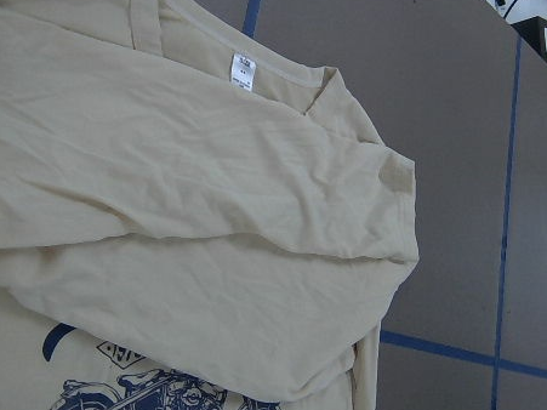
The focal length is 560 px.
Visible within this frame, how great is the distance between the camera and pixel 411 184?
500 mm

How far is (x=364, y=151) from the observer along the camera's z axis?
1.577ft

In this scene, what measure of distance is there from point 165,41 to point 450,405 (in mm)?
423

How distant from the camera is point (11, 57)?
29.1 centimetres

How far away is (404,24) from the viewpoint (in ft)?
1.773

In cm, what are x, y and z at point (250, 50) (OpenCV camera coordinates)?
(-1.7, -11.1, 40.2)

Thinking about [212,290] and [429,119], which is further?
[429,119]

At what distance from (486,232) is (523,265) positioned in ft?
0.306

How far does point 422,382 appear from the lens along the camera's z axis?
20.37 inches

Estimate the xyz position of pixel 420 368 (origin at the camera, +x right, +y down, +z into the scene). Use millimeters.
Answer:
(133, 148, 517)

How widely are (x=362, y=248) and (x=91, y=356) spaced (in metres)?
0.231

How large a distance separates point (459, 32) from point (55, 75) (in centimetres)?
45.7

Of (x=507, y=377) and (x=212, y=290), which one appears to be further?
(x=507, y=377)

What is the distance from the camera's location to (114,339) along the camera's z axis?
314 mm

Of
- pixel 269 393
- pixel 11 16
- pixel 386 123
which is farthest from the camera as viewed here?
pixel 386 123

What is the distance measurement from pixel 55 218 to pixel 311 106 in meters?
0.225

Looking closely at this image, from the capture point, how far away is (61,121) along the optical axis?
0.306 m

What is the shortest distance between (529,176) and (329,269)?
386 millimetres

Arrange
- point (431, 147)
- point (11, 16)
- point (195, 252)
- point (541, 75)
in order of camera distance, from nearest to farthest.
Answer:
point (11, 16) < point (195, 252) < point (431, 147) < point (541, 75)

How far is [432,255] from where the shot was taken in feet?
1.787

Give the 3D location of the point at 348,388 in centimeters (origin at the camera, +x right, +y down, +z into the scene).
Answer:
(6.0, 14.5, 45.2)

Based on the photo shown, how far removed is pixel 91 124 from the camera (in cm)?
31.8

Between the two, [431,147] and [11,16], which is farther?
[431,147]
